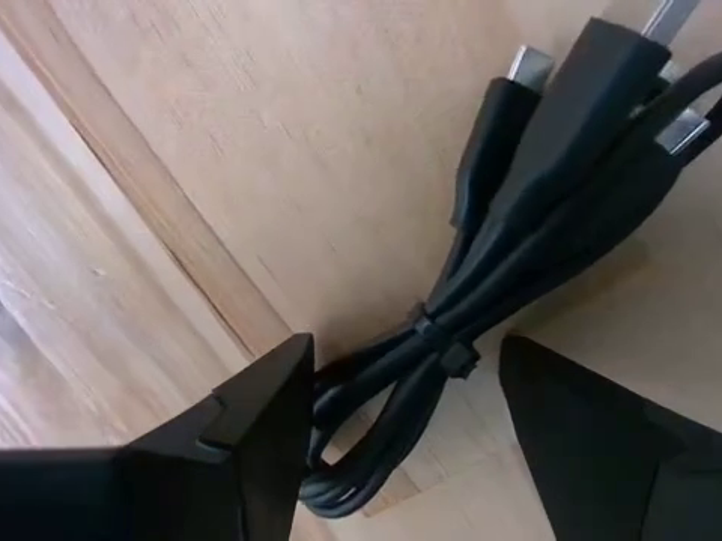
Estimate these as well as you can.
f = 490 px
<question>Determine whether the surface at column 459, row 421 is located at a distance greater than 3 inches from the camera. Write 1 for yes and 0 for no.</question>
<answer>1</answer>
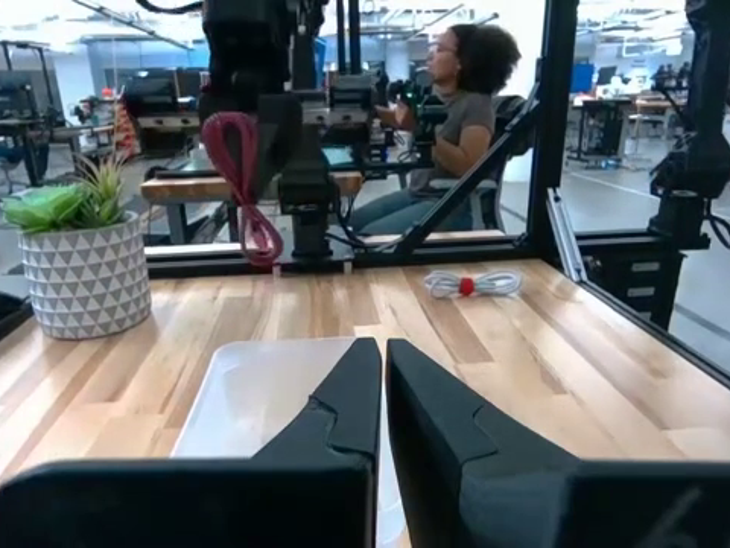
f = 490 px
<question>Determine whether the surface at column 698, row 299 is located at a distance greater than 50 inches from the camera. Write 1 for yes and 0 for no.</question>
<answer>1</answer>
